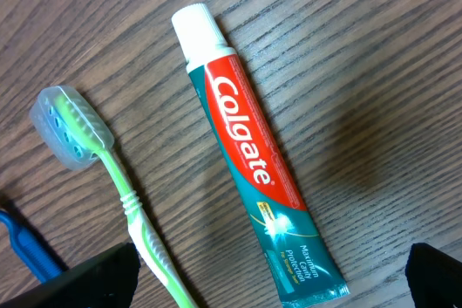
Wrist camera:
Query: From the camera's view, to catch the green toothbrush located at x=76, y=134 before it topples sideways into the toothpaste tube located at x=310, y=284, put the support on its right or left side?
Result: Right.
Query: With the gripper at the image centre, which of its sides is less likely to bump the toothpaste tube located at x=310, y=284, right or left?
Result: Left.
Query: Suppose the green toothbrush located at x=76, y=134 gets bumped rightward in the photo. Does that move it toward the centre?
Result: Yes.
